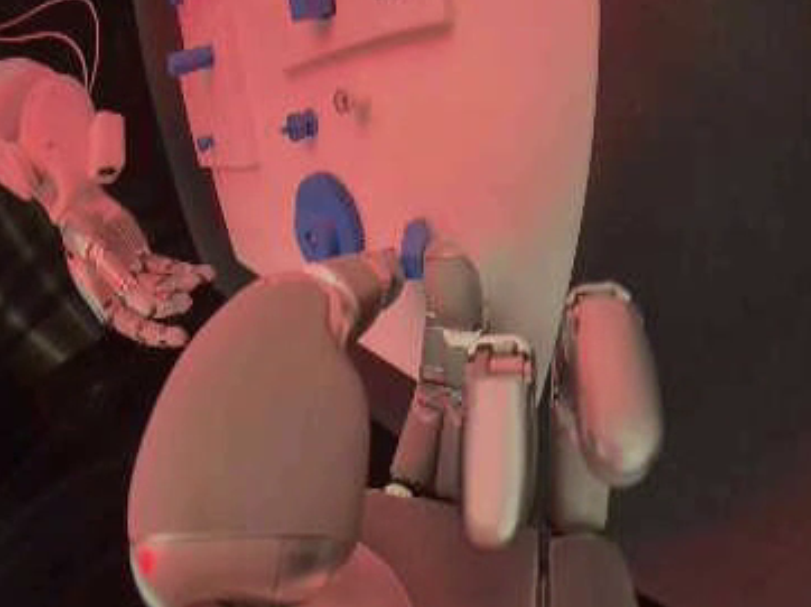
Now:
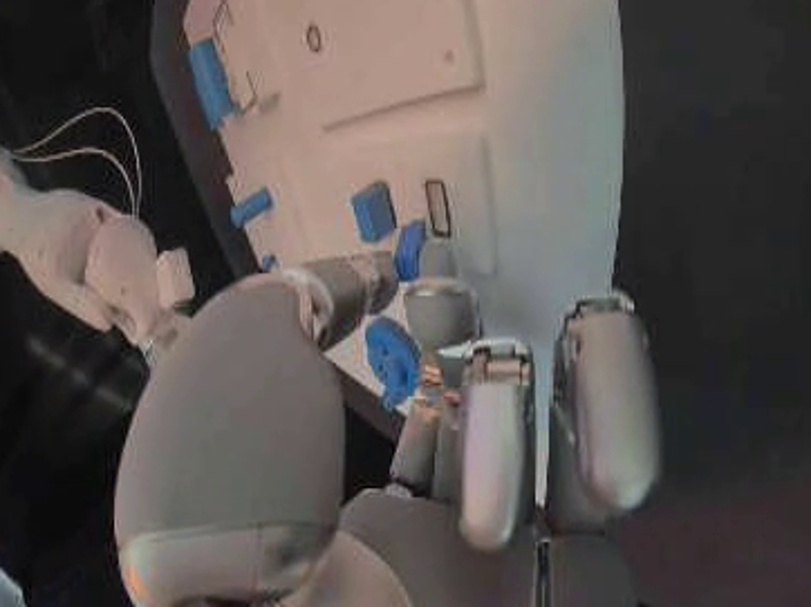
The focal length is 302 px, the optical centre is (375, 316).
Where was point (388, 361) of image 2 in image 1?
[317, 223]
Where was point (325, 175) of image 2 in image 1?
[271, 2]
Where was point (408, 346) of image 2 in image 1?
[341, 195]
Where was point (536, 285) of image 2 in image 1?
[500, 38]
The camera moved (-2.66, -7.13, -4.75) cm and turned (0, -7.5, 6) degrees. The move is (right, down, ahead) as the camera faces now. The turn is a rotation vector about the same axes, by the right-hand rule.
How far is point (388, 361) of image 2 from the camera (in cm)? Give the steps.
Same point in image 1: (317, 223)
Lens distortion: too large to triangulate
Estimated depth: about 23.2 cm
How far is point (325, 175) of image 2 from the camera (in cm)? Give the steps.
Same point in image 1: (271, 2)
Lens distortion: too large to triangulate
Estimated depth: about 19.7 cm
